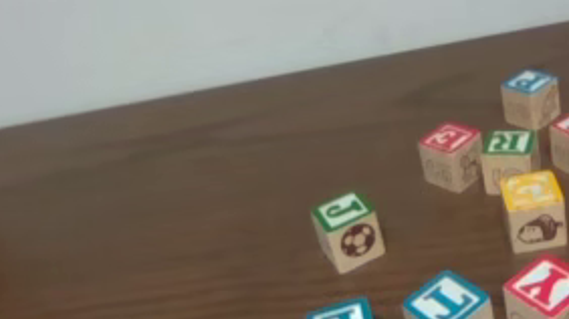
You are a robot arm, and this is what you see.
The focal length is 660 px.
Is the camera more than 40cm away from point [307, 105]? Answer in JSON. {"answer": true}
